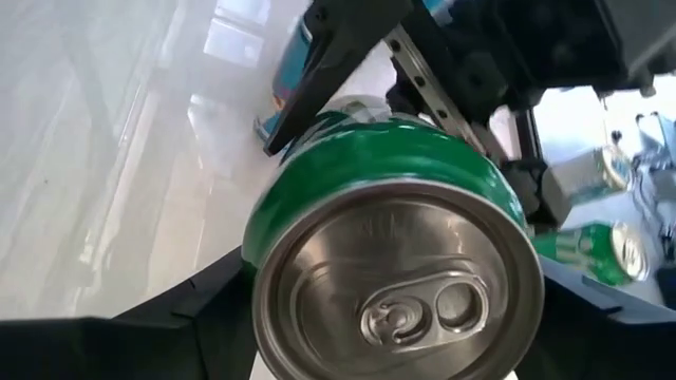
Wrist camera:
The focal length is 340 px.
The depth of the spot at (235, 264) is 3 in.
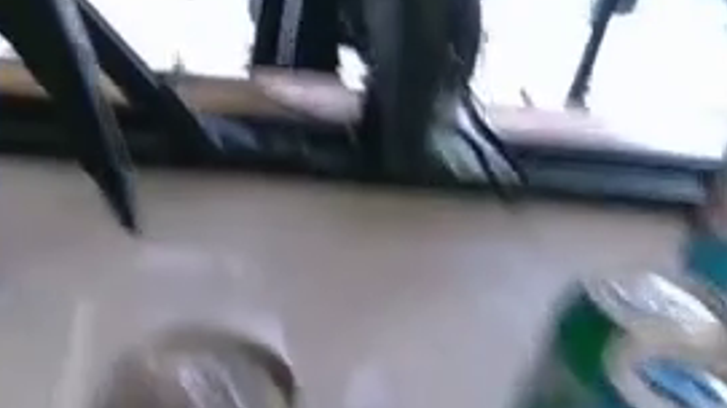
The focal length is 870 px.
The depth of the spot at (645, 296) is 13 in.
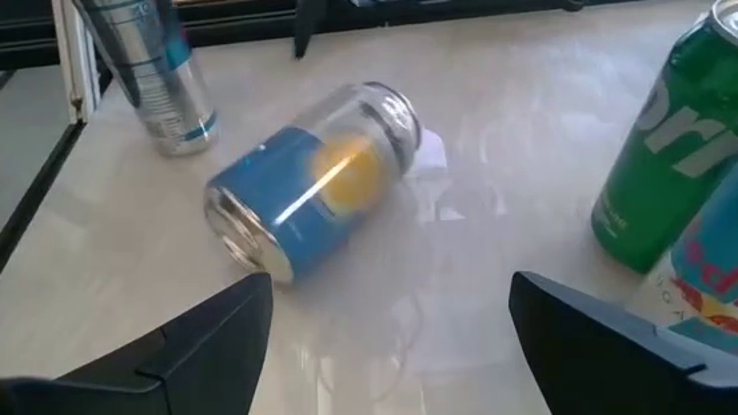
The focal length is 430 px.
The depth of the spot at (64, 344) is 9 in.
